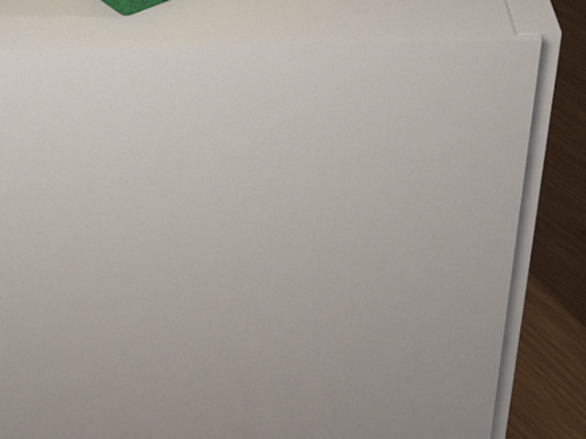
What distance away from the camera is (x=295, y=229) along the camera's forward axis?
0.446 meters

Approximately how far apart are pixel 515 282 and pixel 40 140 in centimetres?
17.5

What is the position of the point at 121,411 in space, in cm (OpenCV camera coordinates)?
(-6.6, 7.4, 50.0)

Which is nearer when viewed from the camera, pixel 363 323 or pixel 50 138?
pixel 50 138

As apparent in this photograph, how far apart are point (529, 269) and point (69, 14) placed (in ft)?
6.064

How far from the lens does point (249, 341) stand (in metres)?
0.479

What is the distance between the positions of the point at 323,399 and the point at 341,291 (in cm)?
5.5

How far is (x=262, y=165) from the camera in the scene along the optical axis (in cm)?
42.9

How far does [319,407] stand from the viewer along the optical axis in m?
0.501

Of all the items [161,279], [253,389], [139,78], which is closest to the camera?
[139,78]

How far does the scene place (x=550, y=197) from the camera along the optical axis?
2.353 metres

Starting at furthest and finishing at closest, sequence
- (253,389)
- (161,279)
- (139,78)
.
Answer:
(253,389) > (161,279) > (139,78)

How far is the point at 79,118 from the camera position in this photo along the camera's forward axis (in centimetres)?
41.6

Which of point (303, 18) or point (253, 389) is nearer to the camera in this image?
point (303, 18)

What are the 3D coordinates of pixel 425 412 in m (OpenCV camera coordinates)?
(0.051, 0.075, 0.504)

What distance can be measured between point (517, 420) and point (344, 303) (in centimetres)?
151.9

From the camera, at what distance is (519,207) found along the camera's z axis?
0.442 m

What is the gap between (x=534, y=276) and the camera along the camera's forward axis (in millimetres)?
2183

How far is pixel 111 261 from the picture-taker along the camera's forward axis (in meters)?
0.453

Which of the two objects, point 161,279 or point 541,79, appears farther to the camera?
point 161,279

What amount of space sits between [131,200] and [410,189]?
94mm

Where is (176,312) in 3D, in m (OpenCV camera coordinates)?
(-0.042, 0.033, 0.469)
